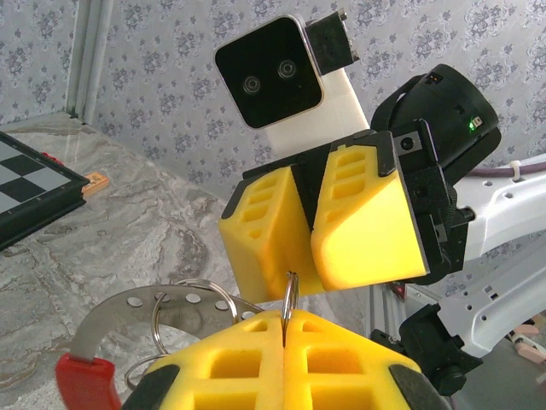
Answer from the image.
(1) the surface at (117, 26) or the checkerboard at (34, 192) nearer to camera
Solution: It looks like the checkerboard at (34, 192) is nearer.
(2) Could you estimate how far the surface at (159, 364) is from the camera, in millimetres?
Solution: Its depth is about 65 mm.
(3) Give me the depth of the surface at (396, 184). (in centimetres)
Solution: Around 9.8 cm.
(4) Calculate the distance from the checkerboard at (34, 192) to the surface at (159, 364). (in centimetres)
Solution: ~47.6 cm
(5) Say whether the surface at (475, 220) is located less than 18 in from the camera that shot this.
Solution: yep
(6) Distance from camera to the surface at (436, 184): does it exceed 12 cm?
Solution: yep
